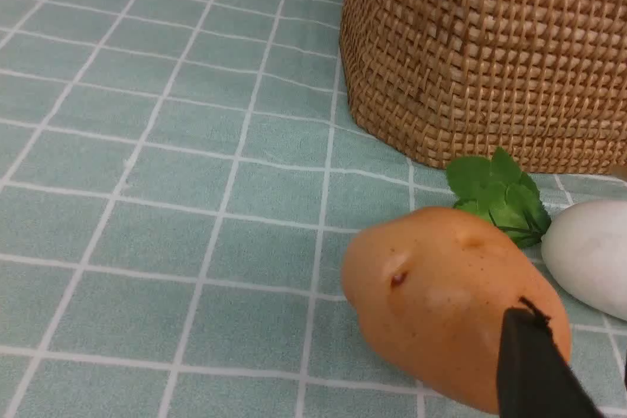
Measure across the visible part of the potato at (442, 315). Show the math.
True size ~ 6.4 cm
Opposite edges: (390, 362), (518, 249)
Size in the image = sqrt((518 - 390)**2 + (362 - 249)**2) = 171 px
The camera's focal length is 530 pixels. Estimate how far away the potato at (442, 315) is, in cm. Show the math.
Distance from the camera = focal length * true size / size in the image = 530 * 6.4 / 171 = 19.8 cm
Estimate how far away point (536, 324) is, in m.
0.103
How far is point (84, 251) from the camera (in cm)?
22.6
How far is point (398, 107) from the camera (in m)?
0.301
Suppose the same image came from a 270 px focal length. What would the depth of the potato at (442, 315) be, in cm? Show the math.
Distance from the camera = focal length * true size / size in the image = 270 * 6.4 / 171 = 10.1 cm
